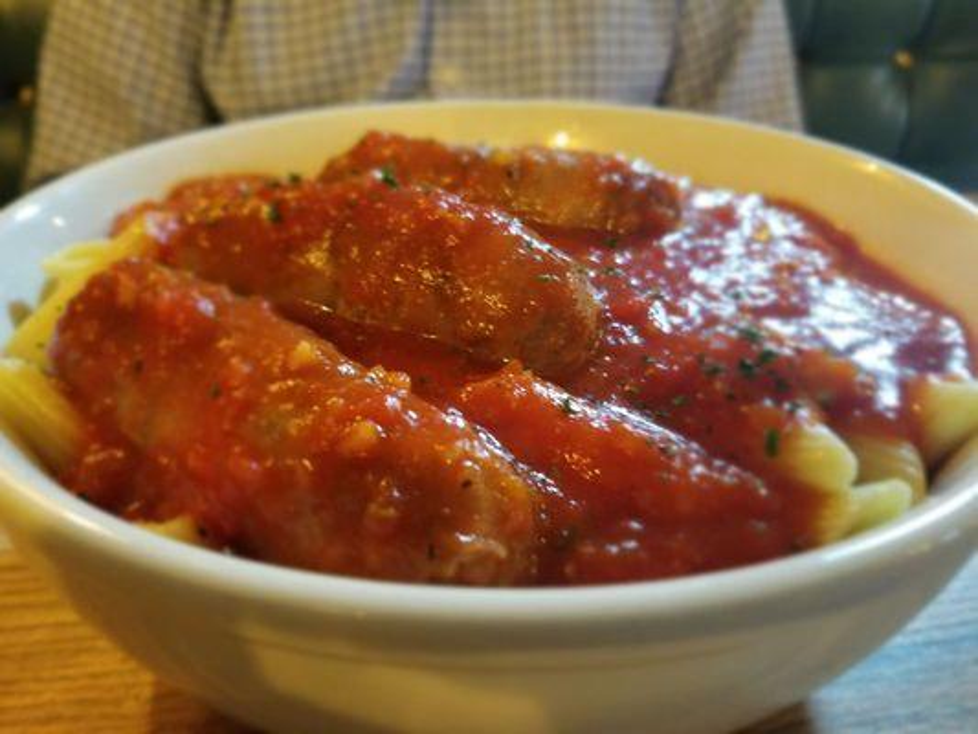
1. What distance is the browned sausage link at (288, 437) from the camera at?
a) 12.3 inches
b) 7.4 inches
a)
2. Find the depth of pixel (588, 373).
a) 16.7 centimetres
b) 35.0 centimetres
b)
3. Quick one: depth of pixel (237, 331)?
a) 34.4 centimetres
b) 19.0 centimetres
a)
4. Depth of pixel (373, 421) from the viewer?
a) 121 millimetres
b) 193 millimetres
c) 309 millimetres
c)
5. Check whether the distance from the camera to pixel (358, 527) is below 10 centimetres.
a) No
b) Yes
a)
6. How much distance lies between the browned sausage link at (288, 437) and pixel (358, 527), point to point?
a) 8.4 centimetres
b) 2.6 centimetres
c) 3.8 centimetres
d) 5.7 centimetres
b)
